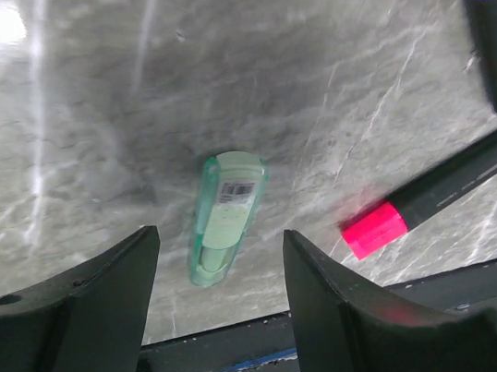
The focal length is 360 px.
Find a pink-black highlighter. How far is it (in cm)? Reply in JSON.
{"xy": [421, 198], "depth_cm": 19.3}
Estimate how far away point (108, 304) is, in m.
0.093
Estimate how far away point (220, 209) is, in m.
0.155
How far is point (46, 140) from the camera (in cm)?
12.7
